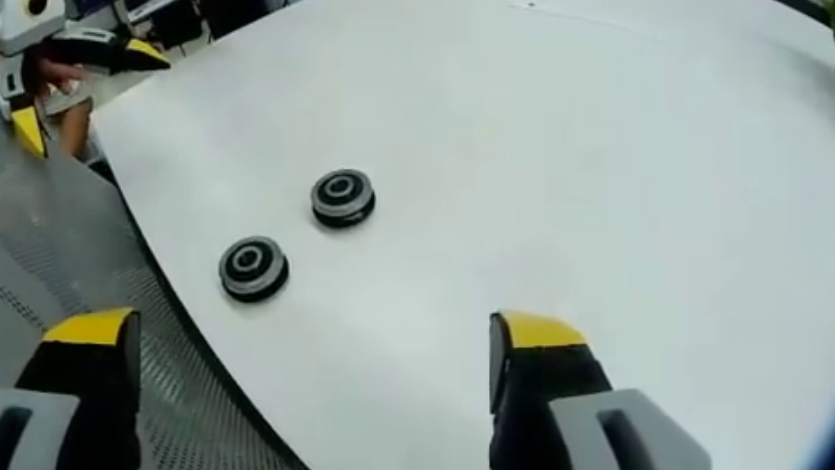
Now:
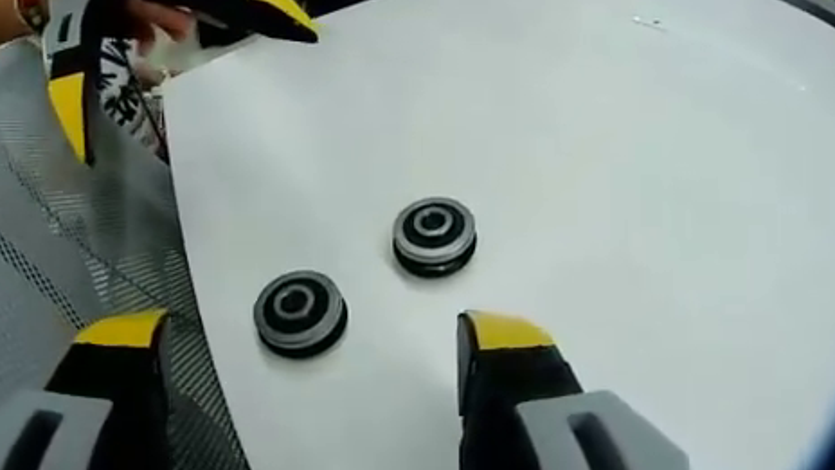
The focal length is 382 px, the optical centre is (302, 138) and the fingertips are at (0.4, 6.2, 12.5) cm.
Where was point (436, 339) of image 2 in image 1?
[356, 275]
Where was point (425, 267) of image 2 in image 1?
[338, 219]
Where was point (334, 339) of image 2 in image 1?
[281, 281]
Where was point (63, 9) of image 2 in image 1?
[6, 70]
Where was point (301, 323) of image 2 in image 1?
[254, 272]
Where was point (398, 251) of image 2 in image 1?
[316, 211]
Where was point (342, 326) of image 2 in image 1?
[286, 271]
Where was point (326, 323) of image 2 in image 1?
[273, 270]
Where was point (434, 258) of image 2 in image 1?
[343, 212]
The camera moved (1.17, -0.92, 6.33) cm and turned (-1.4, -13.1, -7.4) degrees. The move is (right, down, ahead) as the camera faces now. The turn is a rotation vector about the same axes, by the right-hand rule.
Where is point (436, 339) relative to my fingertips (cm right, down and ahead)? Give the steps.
In image 1: (356, 275)
Lens distortion: too large to triangulate
Depth by eye ≈ 14.5 cm
Right of the camera ≈ 5.9 cm
Down from the camera ≈ 8.9 cm
Offset = (right, down, depth) - fingertips = (5.9, 8.9, 14.5) - (0.4, 6.2, 12.5) = (5.5, 2.7, 2.0) cm
Would the fingertips close on that exact spot? no
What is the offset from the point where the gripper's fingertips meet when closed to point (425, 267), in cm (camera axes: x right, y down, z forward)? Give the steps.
In image 1: (338, 219)
Lens distortion: too large to triangulate
Depth by eye ≈ 16.9 cm
Right of the camera ≈ 5.9 cm
Down from the camera ≈ 6.2 cm
Offset = (right, down, depth) - fingertips = (5.9, 6.2, 16.9) - (0.4, 6.2, 12.5) = (5.5, 0.0, 4.4) cm
Would the fingertips close on that exact spot? no
